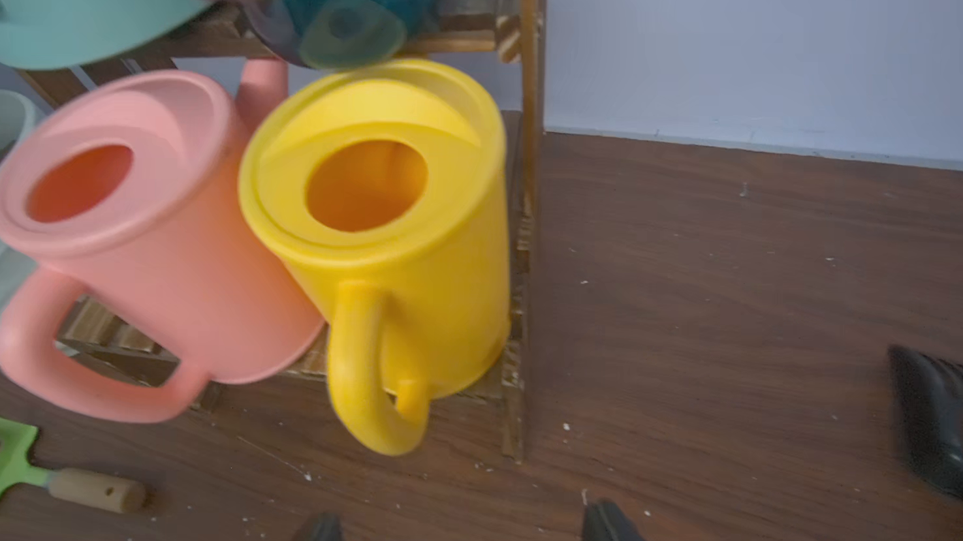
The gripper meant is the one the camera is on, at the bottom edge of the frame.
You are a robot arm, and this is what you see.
Move the end effector until it points at the yellow can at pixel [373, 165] — how far in each direction, sideways and vertical in meters? Use signs: + is left and down.
=> [0.030, -0.051]
From the tips of the fingers, how far forward along the approach axis is the black slotted scoop in meters?
=> 0.154
How far to go forward till I'm level with the yellow can in meters?
=> 0.102
